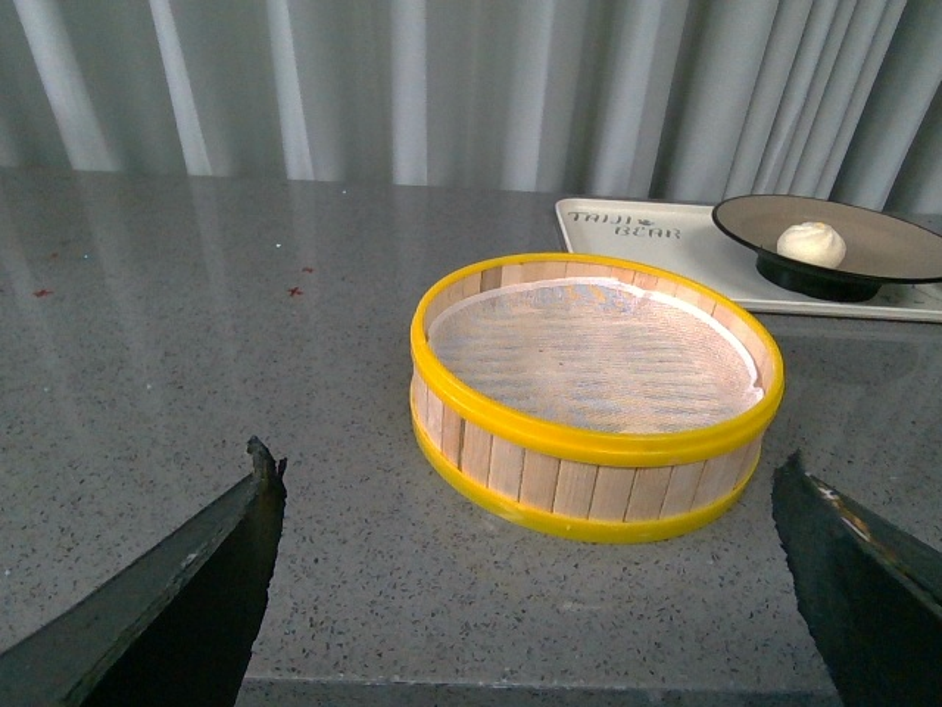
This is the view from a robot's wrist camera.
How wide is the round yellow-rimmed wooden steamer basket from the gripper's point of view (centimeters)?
18.5
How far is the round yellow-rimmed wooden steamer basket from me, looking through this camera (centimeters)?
28.1
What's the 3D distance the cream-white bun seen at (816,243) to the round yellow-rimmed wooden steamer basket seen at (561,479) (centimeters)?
41.5
